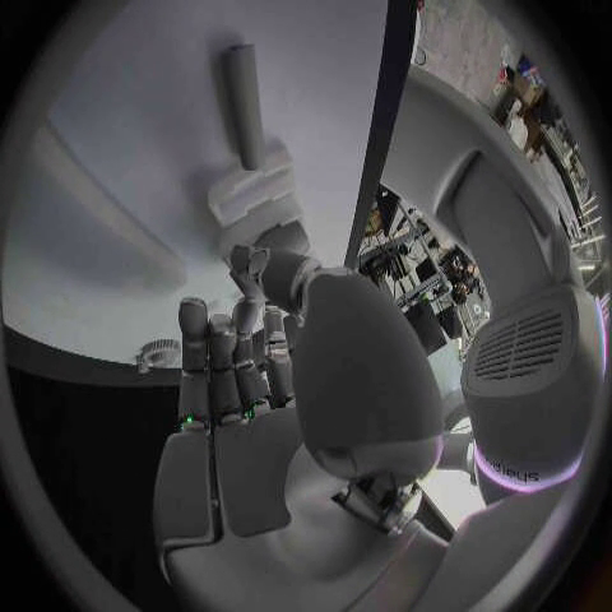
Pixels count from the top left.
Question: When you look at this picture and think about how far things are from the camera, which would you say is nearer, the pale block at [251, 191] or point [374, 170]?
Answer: Should be the pale block at [251, 191].

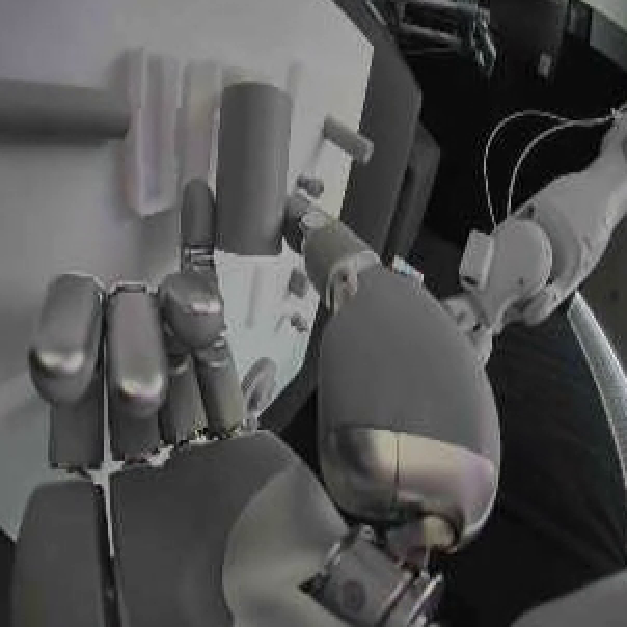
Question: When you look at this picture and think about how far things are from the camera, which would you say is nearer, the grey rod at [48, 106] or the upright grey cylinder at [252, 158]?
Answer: Should be the grey rod.

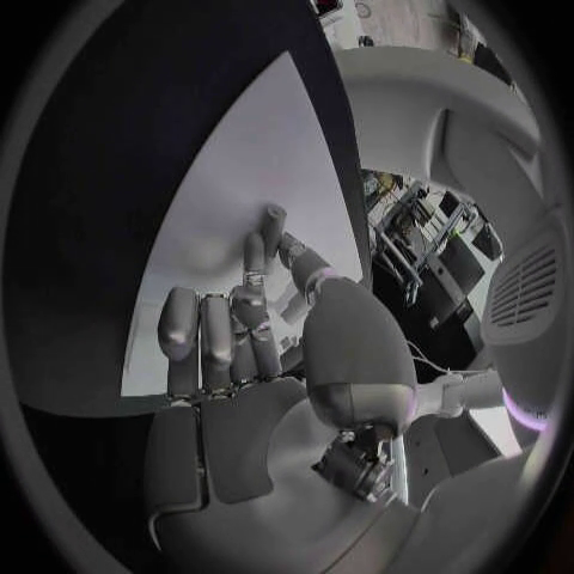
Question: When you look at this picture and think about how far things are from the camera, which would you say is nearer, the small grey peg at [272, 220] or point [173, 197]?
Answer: Should be point [173, 197].

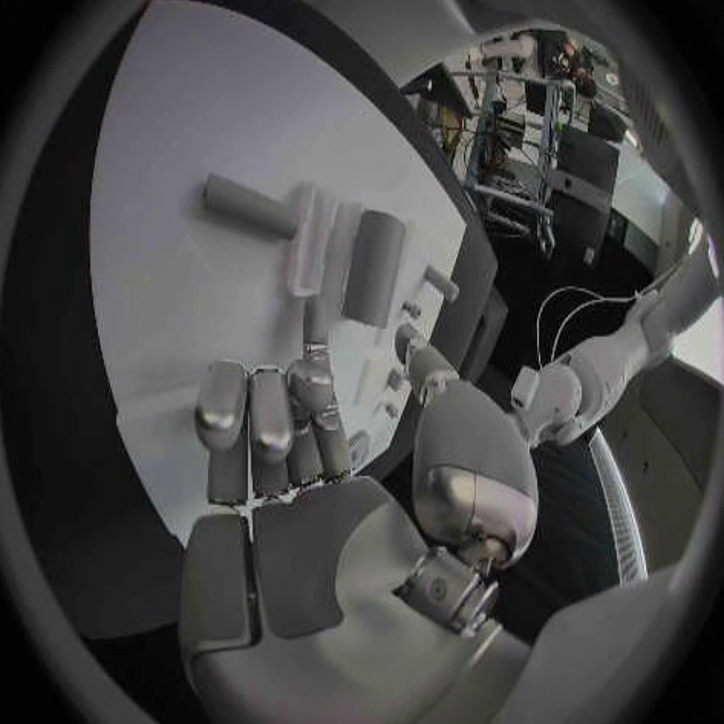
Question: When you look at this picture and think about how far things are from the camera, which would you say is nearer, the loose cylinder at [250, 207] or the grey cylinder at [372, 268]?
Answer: Should be the loose cylinder.

